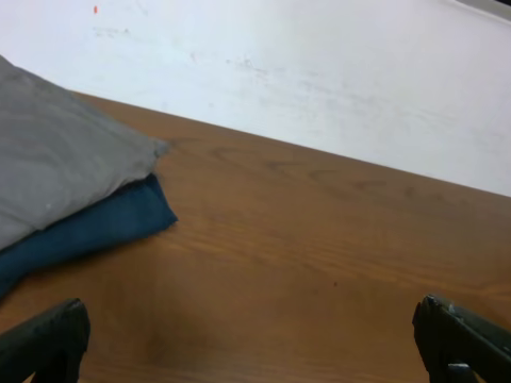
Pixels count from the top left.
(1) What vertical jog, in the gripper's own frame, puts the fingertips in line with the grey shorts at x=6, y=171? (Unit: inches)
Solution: 1.9 inches down
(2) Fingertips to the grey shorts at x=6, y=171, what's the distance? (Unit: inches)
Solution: approximately 12.5 inches
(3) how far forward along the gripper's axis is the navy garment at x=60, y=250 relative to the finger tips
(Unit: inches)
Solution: approximately 8.1 inches
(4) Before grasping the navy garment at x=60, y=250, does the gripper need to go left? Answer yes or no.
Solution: yes
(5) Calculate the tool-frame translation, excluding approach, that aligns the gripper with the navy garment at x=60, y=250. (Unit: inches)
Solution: 7.4 inches to the left / 5.0 inches down
